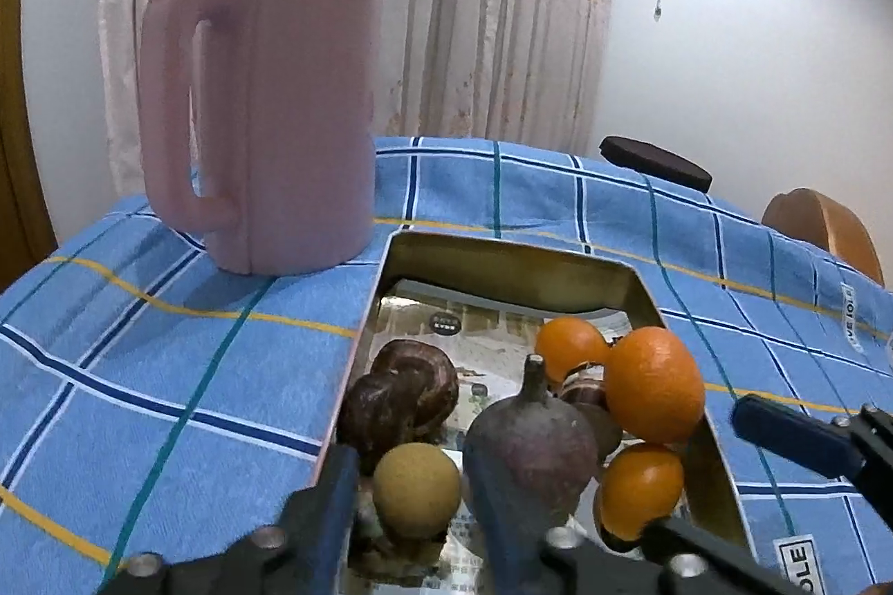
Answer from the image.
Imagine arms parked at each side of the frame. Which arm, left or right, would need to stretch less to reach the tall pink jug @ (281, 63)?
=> left
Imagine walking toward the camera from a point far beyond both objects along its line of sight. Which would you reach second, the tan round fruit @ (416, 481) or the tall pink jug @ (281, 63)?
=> the tan round fruit
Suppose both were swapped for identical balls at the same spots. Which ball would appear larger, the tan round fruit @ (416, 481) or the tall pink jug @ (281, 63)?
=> the tan round fruit
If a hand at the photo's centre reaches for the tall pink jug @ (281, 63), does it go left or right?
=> left
